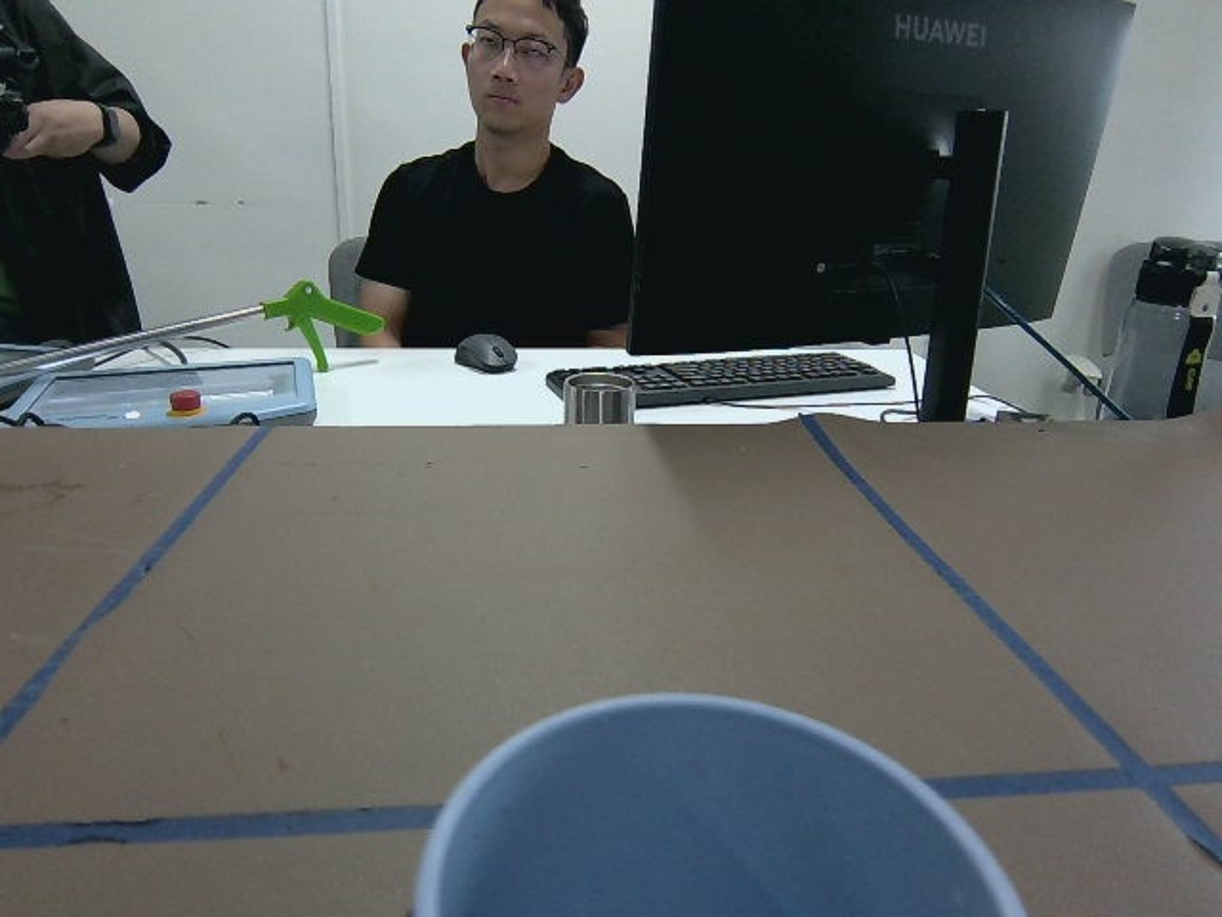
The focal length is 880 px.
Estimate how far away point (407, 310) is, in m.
1.40
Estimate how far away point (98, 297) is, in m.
1.56
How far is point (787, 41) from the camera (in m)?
0.67
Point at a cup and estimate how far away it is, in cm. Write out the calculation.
Pixel: (596, 396)
Endpoints: (564, 398), (634, 398)
Apparent size = 634 − 564 = 70 px
Actual size ≈ 5.6 cm
Depth = focal length × actual size / apparent size = 880 × 5.6 / 70 = 70.4 cm
